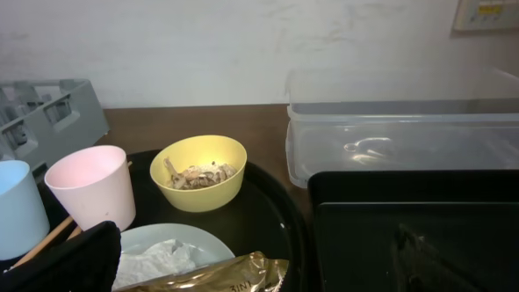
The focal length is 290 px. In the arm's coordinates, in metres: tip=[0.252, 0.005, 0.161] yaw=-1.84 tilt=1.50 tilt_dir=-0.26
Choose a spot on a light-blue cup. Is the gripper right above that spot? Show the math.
Light-blue cup: pixel (6, 208)
Spot straight below the gripper: below the image
Error right in the image ≈ -0.246 m
Error up in the image ≈ 0.135 m
Image right, in the arm's axes = (cos(yaw), sin(yaw)) = (cos(-1.84), sin(-1.84)) = (-0.266, -0.964)
Image up, in the arm's axes = (-sin(yaw), cos(yaw)) = (0.964, -0.266)
Move = error right * image right + error up * image up = -0.246 * (-0.266, -0.964) + 0.135 * (0.964, -0.266) = (0.196, 0.201) m
Goal = tip + move = (0.252, 0.005) + (0.196, 0.201) = (0.448, 0.206) m
Distance to move = sqrt(0.196^2 + 0.201^2) = 0.281 m
Lined up (within 0.02 m)? 0.281 >= 0.02, so no
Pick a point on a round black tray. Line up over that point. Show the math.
Round black tray: pixel (267, 215)
Spot straight below the gripper: below the image
Error right in the image ≈ 0.002 m
Error up in the image ≈ 0.179 m
Image right, in the arm's axes = (cos(yaw), sin(yaw)) = (cos(-1.84), sin(-1.84)) = (-0.266, -0.964)
Image up, in the arm's axes = (-sin(yaw), cos(yaw)) = (0.964, -0.266)
Move = error right * image right + error up * image up = 0.002 * (-0.266, -0.964) + 0.179 * (0.964, -0.266) = (0.172, -0.050) m
Goal = tip + move = (0.252, 0.005) + (0.172, -0.050) = (0.424, -0.045) m
Distance to move = sqrt(0.172^2 + (-0.050)^2) = 0.179 m
Lined up before the move (within 0.02 m)? 0.179 >= 0.02, so no
